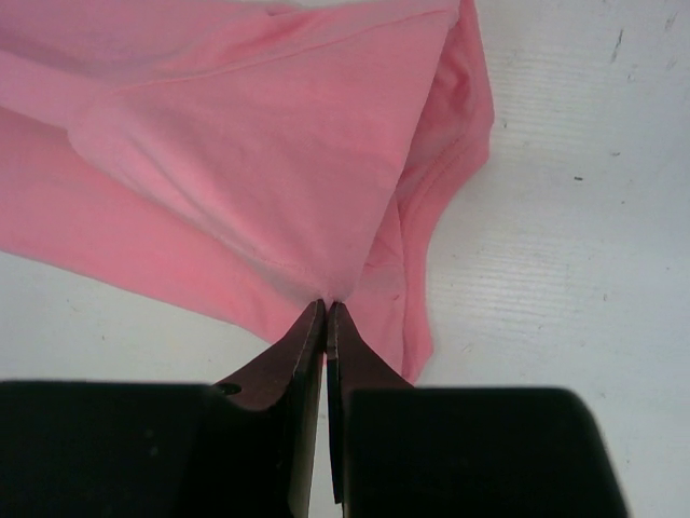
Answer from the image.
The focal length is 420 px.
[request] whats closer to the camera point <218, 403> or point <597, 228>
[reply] Closer: point <218, 403>
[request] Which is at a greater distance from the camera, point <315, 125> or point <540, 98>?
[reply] The farther one is point <315, 125>.
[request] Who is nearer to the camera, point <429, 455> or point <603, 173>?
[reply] Point <429, 455> is closer to the camera.
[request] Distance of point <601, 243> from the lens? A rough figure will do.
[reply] I'd say 25 cm.
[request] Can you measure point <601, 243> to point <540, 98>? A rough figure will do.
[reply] The distance is about 9 cm.
